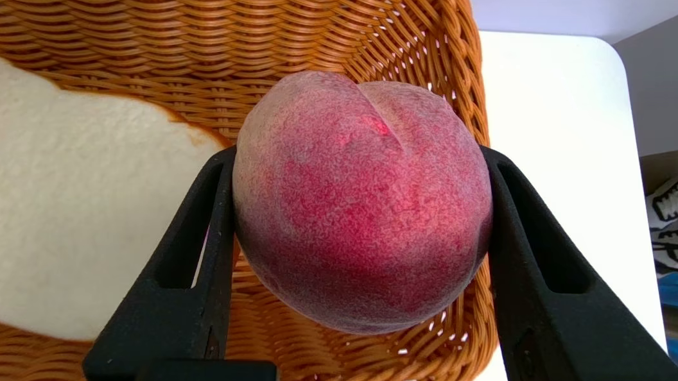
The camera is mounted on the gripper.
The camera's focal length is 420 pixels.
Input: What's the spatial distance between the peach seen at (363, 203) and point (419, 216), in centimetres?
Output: 1.2 centimetres.
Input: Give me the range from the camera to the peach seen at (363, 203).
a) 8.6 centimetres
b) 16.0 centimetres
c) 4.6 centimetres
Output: a
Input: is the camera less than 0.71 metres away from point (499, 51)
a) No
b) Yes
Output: b
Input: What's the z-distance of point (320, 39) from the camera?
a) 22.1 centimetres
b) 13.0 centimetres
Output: a
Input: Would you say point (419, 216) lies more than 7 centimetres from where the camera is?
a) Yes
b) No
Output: a
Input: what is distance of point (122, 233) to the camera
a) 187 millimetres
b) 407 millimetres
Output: a
